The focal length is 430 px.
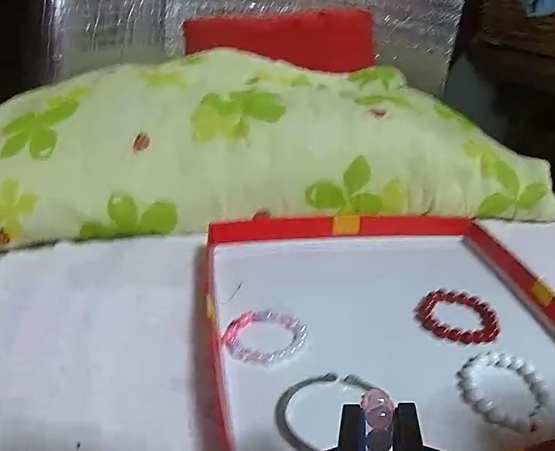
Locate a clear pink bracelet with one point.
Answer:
[267, 338]

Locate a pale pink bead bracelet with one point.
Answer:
(378, 435)

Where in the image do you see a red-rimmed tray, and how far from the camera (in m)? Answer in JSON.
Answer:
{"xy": [508, 263], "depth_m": 0.354}

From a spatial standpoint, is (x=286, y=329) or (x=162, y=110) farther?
(x=162, y=110)

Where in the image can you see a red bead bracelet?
[457, 317]

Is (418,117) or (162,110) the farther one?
(418,117)

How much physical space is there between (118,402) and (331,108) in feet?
1.213

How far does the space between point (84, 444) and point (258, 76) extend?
524 millimetres

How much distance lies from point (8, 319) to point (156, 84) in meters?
0.309

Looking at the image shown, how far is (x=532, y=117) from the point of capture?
100.5cm

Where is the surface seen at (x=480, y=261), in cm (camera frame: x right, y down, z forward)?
(19.6, 3.1, 38.8)

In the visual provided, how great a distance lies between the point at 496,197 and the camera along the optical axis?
48.0cm

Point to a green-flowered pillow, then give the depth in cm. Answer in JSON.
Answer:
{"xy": [204, 153], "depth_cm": 42.0}

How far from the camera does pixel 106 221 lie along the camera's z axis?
0.401m

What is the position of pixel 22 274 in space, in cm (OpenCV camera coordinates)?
(-24.5, 3.2, 35.7)

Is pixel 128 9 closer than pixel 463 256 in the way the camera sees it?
No

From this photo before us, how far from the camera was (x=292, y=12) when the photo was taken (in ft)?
2.970

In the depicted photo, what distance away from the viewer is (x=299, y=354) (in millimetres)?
266

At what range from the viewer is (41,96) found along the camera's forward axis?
0.475m

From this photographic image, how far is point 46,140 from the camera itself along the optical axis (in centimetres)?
40.4

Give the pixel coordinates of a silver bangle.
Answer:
(302, 407)

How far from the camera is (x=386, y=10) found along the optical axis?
906mm

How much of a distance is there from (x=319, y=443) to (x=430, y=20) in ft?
3.242
